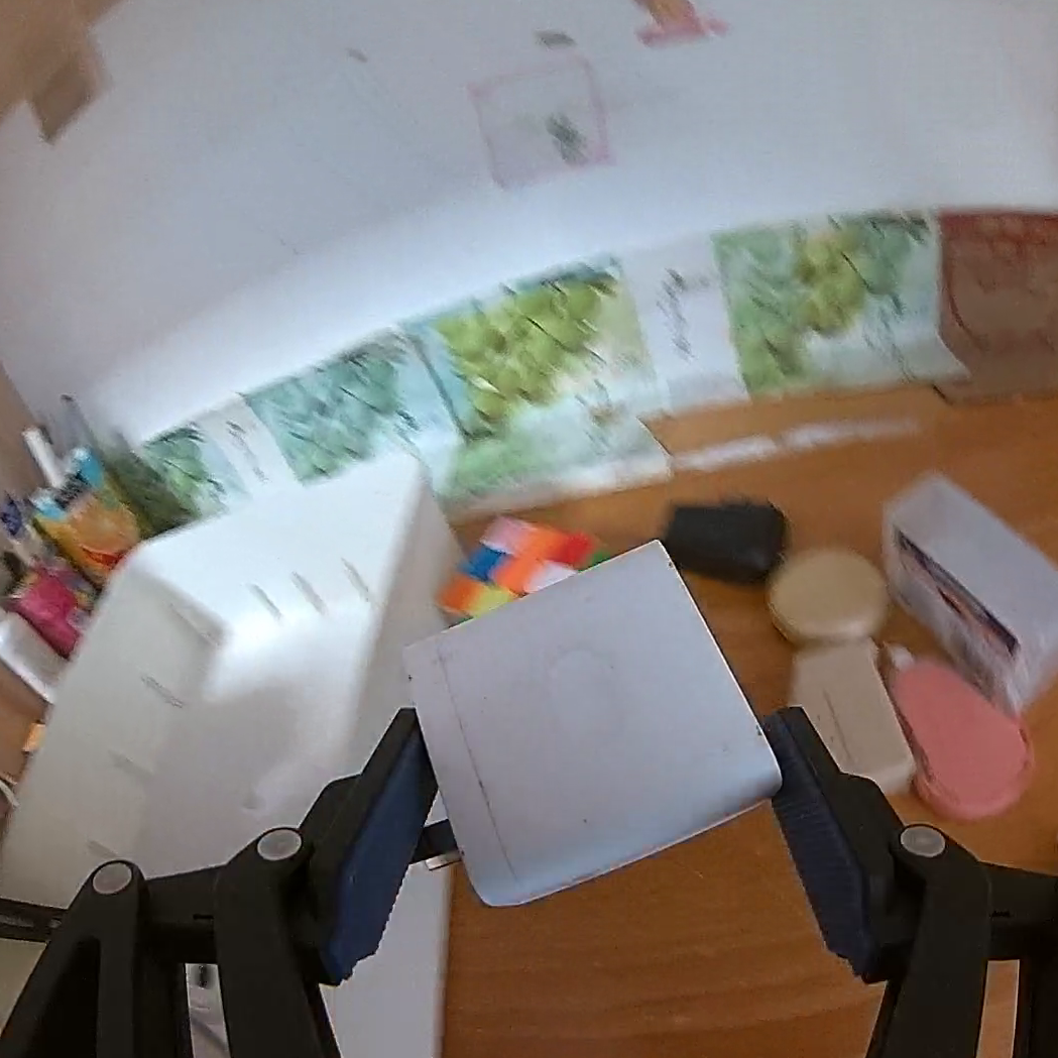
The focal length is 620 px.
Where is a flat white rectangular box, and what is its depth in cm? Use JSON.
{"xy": [594, 721], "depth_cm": 10.4}
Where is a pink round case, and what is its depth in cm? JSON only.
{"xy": [962, 746], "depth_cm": 19.8}
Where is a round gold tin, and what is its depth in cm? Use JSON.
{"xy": [826, 596], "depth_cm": 26.5}
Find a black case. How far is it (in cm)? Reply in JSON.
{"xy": [724, 539], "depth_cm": 29.4}
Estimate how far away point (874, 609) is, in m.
0.253
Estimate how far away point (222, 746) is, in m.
0.312
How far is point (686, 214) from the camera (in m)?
0.352
